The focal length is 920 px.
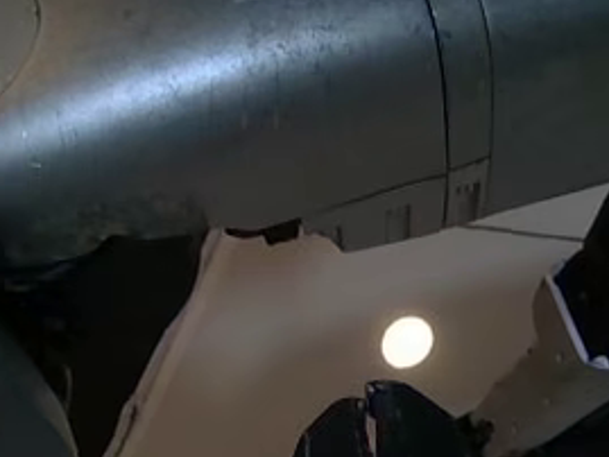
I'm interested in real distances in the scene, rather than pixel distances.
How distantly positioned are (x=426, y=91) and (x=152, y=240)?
7.8cm

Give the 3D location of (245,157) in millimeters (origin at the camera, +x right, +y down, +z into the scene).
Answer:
(-14, -16, 214)

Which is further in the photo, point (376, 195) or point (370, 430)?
point (376, 195)

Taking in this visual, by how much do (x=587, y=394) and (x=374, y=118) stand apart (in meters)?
0.326

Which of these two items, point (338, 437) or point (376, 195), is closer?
point (338, 437)

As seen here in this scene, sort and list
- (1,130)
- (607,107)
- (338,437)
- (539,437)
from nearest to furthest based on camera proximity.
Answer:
(338,437), (1,130), (607,107), (539,437)

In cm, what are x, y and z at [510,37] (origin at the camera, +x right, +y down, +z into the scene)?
(4.9, -4.5, 22.1)

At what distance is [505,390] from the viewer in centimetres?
56.0

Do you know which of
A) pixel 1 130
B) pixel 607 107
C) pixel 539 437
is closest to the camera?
pixel 1 130

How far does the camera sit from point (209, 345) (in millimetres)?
844

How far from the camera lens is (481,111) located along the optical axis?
0.230 m

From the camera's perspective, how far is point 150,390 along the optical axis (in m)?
0.852

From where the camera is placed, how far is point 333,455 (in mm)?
90

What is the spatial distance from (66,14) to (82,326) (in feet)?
0.261

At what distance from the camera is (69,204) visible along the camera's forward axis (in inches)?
8.16

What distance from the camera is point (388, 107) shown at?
21.9cm

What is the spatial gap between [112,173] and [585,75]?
121mm

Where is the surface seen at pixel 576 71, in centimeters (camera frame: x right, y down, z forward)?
(6.8, -3.9, 23.3)

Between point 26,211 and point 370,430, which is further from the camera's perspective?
point 26,211

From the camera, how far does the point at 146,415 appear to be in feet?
2.756

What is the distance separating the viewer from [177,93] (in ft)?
0.673

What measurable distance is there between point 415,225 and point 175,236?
0.067m
